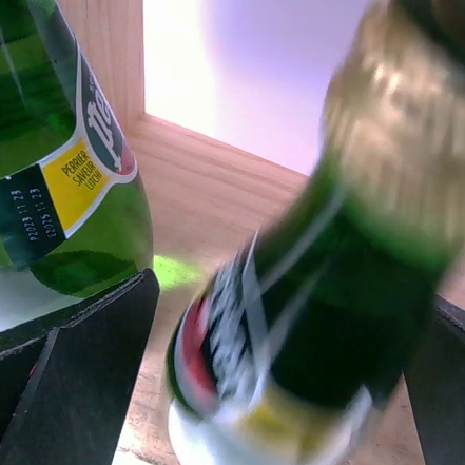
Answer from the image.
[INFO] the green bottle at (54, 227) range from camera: 4 in
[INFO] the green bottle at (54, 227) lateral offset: Left: 2 in
